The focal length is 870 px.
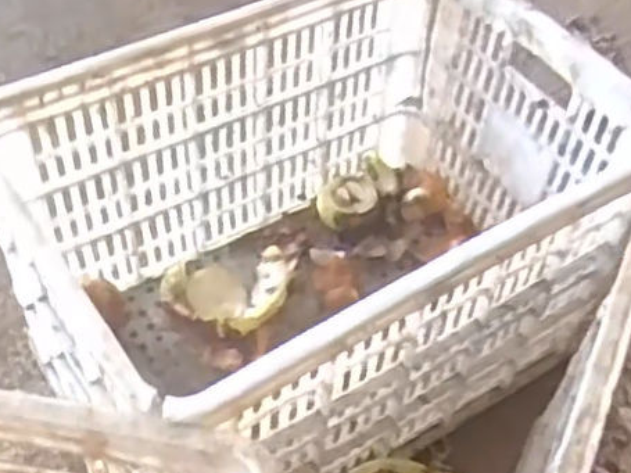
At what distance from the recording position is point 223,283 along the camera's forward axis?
901 millimetres

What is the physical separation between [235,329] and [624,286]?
386 millimetres

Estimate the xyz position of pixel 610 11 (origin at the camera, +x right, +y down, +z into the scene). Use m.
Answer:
(0.428, -0.324, 1.297)

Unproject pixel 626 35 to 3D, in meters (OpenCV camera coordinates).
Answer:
(0.443, -0.285, 1.273)

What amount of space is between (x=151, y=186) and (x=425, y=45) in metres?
0.323

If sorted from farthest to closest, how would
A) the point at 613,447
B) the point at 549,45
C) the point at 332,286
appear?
1. the point at 332,286
2. the point at 549,45
3. the point at 613,447

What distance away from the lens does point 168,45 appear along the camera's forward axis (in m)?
0.761

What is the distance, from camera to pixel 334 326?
0.585 m

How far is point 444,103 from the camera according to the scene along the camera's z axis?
0.952 meters

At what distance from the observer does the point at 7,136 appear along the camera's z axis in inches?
27.56

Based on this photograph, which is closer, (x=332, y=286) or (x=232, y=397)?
(x=232, y=397)

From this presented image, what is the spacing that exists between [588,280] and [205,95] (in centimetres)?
38.6

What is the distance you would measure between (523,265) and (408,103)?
0.347 m

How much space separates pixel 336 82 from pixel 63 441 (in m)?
0.513

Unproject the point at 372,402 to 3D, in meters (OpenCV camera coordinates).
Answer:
(0.046, 0.134, 0.693)

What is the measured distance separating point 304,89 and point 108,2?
48.5 centimetres

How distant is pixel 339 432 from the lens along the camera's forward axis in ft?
2.257

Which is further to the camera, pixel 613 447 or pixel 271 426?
pixel 271 426

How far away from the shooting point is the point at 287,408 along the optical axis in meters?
0.613

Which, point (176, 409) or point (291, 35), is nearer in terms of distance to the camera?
point (176, 409)

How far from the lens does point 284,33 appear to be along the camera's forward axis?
82.5cm

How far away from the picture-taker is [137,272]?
0.890 metres

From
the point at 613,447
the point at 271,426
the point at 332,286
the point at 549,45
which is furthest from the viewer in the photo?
the point at 332,286
